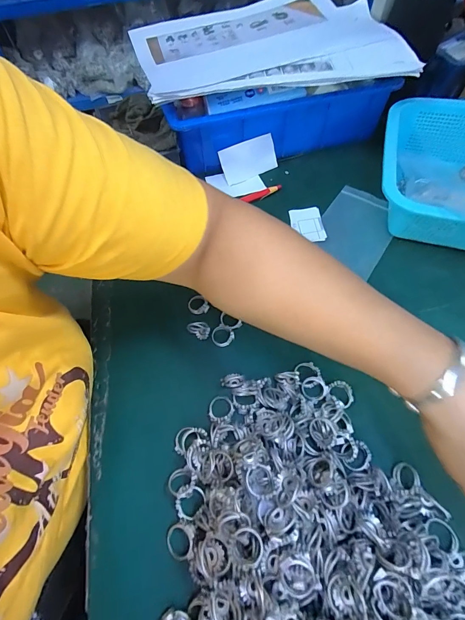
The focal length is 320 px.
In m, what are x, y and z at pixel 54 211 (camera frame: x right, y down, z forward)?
(-0.084, -0.048, 0.142)

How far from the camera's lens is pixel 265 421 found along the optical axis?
0.901 ft

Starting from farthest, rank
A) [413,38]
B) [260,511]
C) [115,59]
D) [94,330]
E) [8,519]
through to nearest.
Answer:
[115,59], [413,38], [94,330], [260,511], [8,519]

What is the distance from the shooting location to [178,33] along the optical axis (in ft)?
1.353

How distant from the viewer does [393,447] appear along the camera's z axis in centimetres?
29.9

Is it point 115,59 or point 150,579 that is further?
point 115,59

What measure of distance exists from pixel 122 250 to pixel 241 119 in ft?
0.885

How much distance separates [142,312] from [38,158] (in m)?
0.218

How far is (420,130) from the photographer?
38.1cm

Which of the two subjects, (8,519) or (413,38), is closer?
(8,519)

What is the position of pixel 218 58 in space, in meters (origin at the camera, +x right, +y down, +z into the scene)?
(-0.021, -0.346, 0.401)

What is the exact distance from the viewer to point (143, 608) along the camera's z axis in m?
0.241

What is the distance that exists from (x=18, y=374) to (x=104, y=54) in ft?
7.045

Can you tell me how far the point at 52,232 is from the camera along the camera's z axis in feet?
0.485

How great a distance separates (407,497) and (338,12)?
56.3 centimetres

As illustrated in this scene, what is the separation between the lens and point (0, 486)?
18.6 centimetres

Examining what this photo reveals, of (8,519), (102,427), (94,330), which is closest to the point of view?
(8,519)

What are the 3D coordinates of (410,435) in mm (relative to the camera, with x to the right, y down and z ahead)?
(149, 101, 303)

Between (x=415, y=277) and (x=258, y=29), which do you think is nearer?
(x=415, y=277)

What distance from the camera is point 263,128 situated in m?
0.386

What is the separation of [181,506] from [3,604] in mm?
116

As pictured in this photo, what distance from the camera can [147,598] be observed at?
0.243 meters

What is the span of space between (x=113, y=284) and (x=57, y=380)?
0.499 feet
